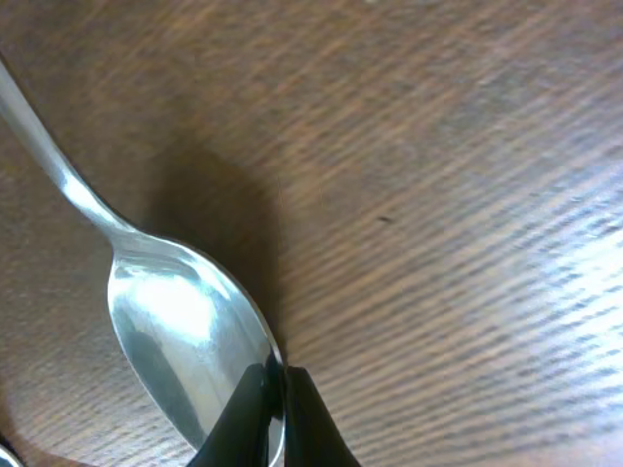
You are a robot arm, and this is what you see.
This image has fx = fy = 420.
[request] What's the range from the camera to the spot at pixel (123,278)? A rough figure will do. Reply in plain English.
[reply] Roughly 10 cm.
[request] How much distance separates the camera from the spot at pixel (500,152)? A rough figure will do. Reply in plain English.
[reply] About 8 cm.
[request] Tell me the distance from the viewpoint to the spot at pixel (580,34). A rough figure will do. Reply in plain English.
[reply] Around 8 cm.
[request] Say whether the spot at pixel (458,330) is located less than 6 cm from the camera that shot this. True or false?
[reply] False.
